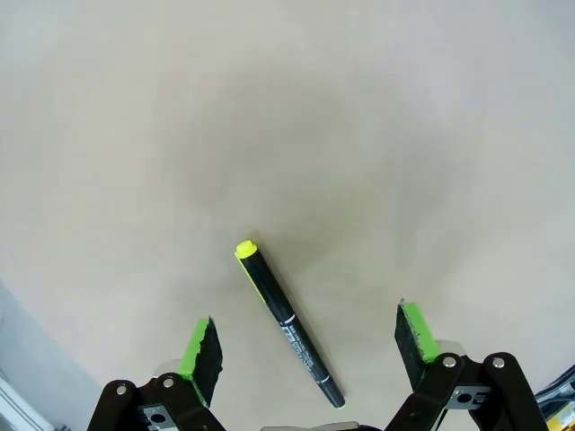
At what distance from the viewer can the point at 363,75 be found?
13.3cm

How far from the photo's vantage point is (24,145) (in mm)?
164

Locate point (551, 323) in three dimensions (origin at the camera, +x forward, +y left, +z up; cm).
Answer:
(16.3, -18.5, -7.4)

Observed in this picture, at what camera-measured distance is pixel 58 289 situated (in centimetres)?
19.9

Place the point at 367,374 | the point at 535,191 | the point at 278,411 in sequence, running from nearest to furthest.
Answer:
1. the point at 535,191
2. the point at 367,374
3. the point at 278,411

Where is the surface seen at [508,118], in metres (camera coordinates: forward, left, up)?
(0.129, -0.110, 0.049)

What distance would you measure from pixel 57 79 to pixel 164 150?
90mm

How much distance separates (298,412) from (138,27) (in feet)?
0.87

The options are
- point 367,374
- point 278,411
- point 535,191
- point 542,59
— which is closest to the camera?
point 542,59

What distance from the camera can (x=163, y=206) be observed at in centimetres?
16.5

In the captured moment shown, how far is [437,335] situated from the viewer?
0.17 m

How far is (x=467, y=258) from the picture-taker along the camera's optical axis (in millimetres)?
155

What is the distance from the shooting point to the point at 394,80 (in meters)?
0.13

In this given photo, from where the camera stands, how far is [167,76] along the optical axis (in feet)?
0.47

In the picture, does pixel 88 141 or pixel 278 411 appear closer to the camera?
pixel 88 141

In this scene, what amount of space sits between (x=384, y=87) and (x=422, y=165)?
0.133 ft

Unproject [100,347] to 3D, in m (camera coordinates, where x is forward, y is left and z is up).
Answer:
(0.213, 0.147, -0.102)

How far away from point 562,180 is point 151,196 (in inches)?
9.01

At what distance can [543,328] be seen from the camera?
16.5cm

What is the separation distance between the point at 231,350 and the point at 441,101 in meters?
0.18

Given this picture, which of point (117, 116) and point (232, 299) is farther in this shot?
point (232, 299)

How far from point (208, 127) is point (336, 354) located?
5.81 inches

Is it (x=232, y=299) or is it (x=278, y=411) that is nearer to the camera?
(x=232, y=299)
